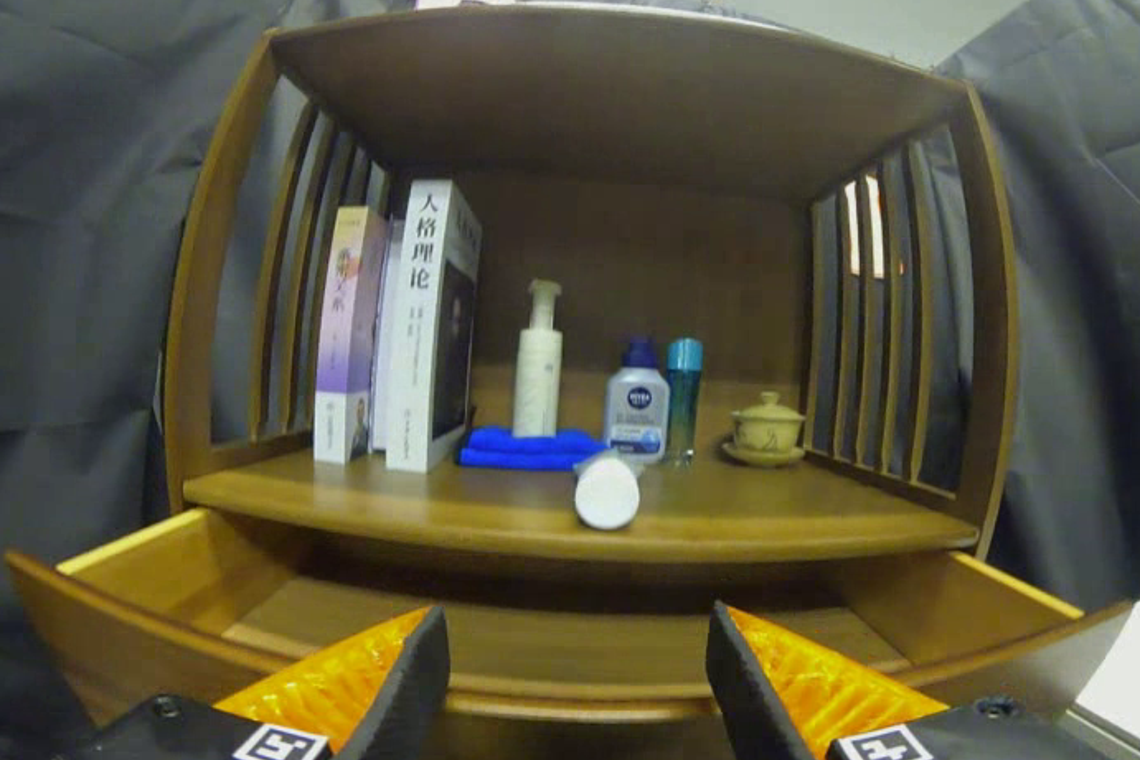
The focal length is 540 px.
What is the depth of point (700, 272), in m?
0.641
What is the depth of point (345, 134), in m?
0.453
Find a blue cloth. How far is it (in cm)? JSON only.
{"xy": [492, 450], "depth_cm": 45.7}
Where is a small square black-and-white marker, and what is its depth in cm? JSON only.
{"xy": [281, 747], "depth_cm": 6.0}
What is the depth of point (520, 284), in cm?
63.1
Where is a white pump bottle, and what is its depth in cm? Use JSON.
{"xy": [537, 376], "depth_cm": 52.1}
